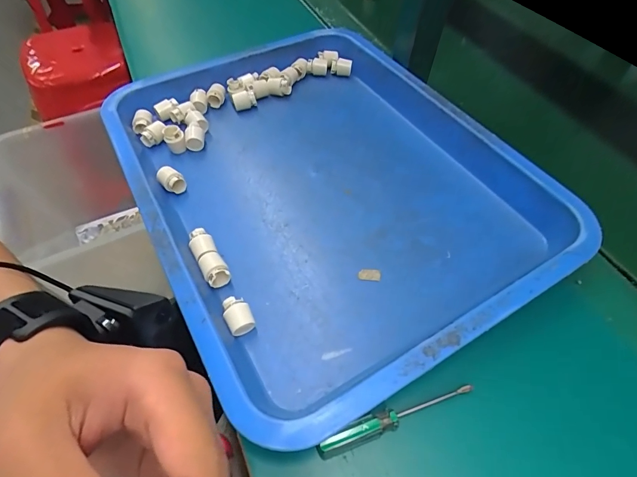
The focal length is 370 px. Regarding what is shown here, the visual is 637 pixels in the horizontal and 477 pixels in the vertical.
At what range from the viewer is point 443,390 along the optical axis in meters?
0.270

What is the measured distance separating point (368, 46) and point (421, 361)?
0.434m

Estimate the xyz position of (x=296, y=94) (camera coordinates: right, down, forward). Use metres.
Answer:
(-0.029, -0.192, 0.496)

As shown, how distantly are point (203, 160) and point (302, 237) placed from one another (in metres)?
0.160

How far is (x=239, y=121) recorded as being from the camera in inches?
18.00

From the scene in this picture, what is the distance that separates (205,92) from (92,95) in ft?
2.532

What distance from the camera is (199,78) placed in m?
0.462

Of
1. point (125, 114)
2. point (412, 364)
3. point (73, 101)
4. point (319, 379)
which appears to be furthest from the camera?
point (73, 101)

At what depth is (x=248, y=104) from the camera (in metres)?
0.458

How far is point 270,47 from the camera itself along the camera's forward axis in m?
0.494

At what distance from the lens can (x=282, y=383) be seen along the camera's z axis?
0.915ft

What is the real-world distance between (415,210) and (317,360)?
17.2 centimetres

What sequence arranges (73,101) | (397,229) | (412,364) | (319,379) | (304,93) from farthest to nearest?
(73,101) → (304,93) → (397,229) → (319,379) → (412,364)

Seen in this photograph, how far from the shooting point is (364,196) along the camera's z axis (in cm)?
37.6

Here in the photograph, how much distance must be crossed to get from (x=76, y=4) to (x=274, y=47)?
2006 millimetres

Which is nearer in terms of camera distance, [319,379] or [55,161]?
[319,379]

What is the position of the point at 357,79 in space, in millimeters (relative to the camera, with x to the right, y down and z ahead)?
(52, -216, 504)

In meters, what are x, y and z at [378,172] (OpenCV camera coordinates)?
(0.063, -0.069, 0.393)

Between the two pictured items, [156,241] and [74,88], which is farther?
[74,88]

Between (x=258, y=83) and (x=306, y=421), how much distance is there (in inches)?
15.70

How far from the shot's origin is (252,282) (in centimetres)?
32.1

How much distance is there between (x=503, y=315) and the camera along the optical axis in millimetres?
273
